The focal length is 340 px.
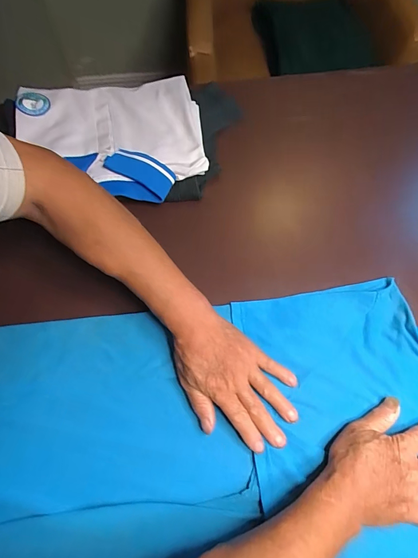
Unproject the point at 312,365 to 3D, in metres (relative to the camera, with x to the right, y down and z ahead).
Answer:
(0.137, 0.115, 0.450)

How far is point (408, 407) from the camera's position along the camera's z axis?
0.43 meters

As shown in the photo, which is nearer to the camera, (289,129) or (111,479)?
(111,479)

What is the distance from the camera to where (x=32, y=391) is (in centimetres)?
43.7

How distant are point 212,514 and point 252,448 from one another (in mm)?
81

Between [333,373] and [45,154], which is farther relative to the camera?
[333,373]

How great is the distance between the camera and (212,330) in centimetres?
41.7

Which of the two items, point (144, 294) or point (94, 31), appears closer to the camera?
point (144, 294)

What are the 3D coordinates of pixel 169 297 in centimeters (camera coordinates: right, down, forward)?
(-4.6, 2.1, 40.2)

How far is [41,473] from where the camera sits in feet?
1.31

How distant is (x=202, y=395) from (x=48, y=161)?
0.32 meters

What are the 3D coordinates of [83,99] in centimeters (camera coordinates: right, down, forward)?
(-22.2, -31.6, 59.9)

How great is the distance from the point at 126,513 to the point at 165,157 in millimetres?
487

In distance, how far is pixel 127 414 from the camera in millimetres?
430

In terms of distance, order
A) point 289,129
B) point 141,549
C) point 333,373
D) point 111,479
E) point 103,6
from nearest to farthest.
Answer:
point 141,549
point 111,479
point 333,373
point 289,129
point 103,6

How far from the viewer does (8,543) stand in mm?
364

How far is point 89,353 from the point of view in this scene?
1.490 feet

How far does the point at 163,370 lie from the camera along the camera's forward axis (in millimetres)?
445

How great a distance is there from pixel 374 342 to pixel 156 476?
330 millimetres

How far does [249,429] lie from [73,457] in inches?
8.44

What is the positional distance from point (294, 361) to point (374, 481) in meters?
0.15

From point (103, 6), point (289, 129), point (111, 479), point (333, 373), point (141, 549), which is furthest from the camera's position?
point (103, 6)

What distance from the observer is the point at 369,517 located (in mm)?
361
